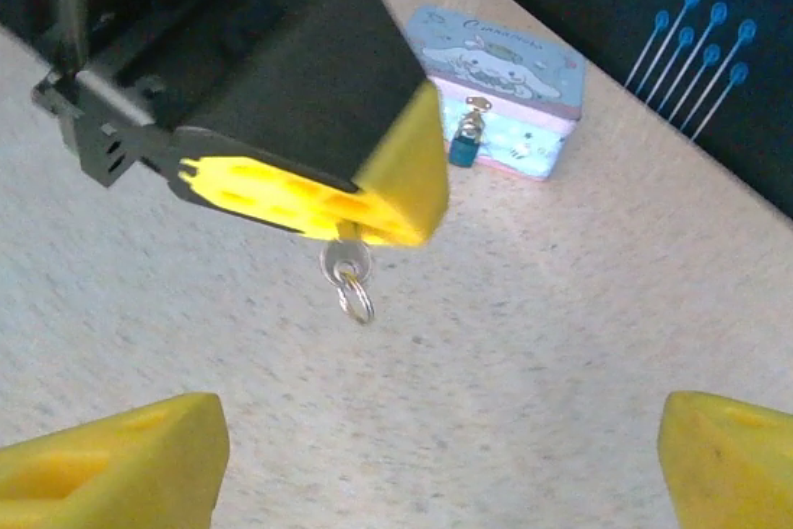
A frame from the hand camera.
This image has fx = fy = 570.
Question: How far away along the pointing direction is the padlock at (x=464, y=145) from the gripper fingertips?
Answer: 41.4 cm or so.

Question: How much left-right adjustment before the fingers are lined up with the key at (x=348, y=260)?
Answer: Looks like 2.3 cm left.

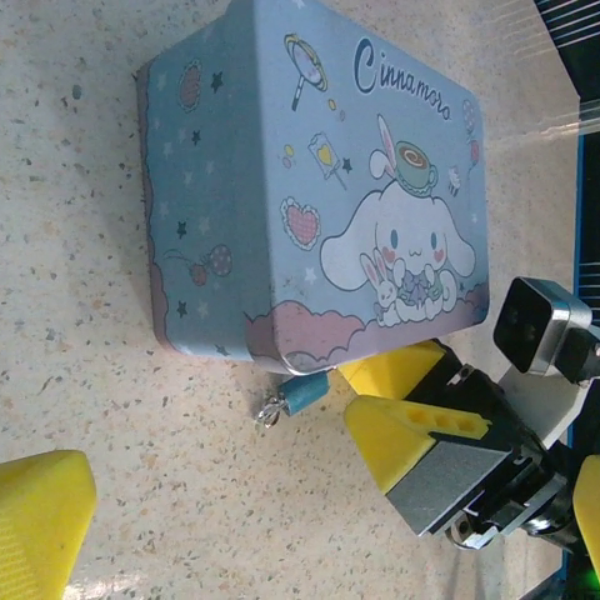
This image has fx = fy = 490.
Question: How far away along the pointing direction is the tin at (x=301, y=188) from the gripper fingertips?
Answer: 9.4 cm or so.

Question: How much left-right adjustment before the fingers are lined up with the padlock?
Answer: Looks like 1.6 cm left.

